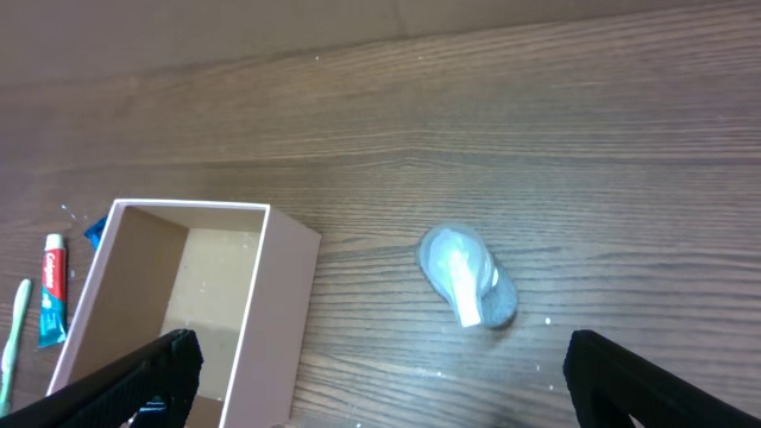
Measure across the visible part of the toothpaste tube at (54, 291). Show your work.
True span ≈ 14.4 cm
Edge pixels: (52, 343), (58, 234)
Span in the image = √((58 - 52)² + (343 - 234)²) = 109 px
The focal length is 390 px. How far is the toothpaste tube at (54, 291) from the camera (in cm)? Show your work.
Distance = focal length · true span / span in the image = 390 · 14.4 / 109 = 51.5 cm
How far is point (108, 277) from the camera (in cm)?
37.9
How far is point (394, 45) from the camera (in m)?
0.476
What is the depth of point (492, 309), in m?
0.254
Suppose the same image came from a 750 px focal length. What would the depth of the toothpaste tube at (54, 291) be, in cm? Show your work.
Distance = focal length · true span / span in the image = 750 · 14.4 / 109 = 99.1 cm
